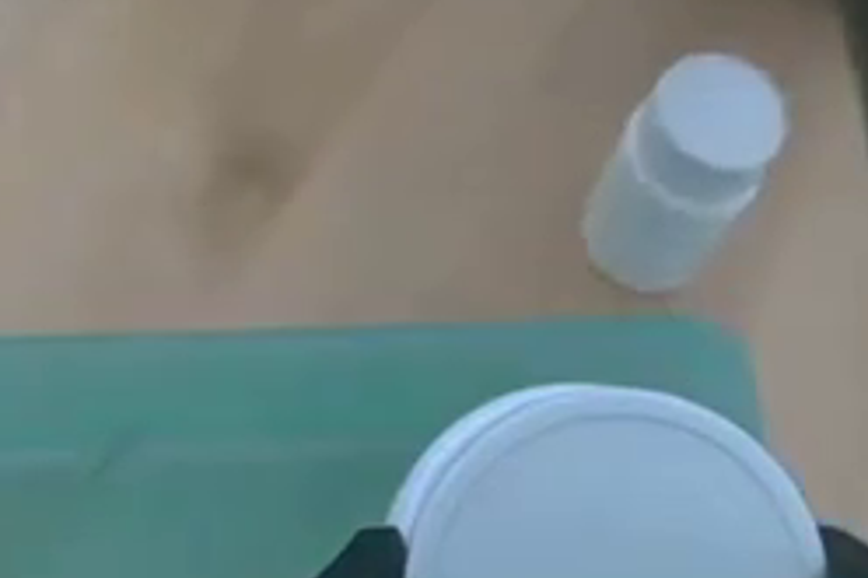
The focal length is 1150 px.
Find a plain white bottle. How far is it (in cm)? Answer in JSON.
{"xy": [705, 127], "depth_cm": 29.1}
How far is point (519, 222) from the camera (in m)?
0.357
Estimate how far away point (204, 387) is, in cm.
28.0
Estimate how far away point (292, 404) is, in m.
0.295
